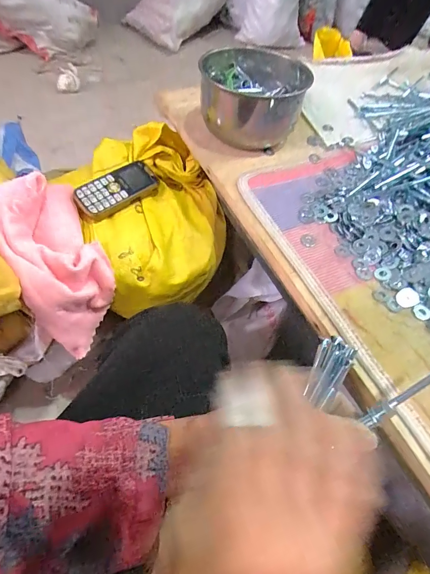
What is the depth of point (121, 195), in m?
0.495
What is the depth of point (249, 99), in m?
0.487
